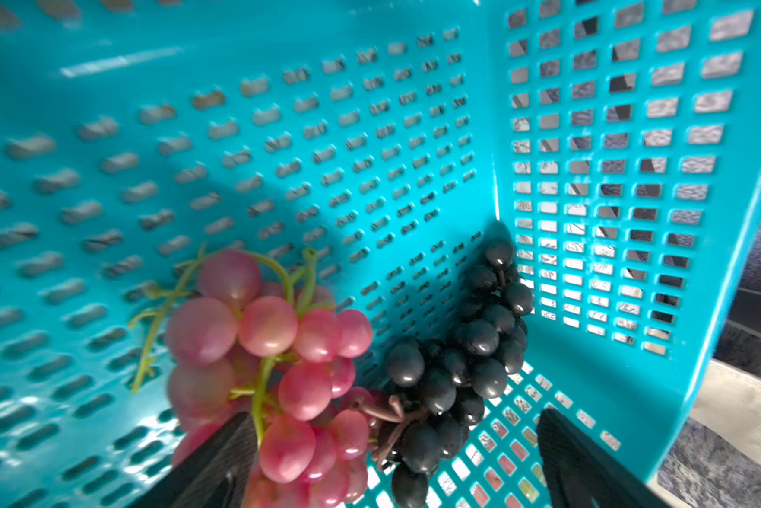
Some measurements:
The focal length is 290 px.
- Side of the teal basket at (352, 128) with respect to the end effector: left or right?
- The answer is left.
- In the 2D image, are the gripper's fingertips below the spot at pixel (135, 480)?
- No.
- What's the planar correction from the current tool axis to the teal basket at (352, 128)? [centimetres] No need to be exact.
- It's 2 cm left and 8 cm up.
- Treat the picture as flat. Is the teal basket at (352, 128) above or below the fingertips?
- The teal basket at (352, 128) appears above the fingertips in the picture.
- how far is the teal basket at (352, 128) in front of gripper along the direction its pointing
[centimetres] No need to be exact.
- 7 cm in the pointing direction.
